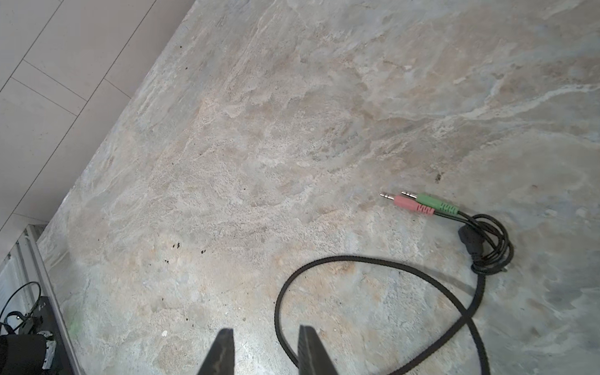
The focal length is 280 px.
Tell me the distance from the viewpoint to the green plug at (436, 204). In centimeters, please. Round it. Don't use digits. twenty-seven centimetres
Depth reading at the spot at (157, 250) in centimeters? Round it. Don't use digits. thirty-eight centimetres
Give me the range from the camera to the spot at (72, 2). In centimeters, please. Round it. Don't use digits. forty-eight centimetres
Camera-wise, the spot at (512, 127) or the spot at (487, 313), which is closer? the spot at (487, 313)
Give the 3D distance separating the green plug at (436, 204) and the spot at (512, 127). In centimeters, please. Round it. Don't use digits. nine centimetres
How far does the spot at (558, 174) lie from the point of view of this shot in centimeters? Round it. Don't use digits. twenty-five centimetres
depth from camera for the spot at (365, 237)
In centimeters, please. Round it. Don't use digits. twenty-eight centimetres
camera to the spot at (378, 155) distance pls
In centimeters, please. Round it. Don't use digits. thirty-one centimetres
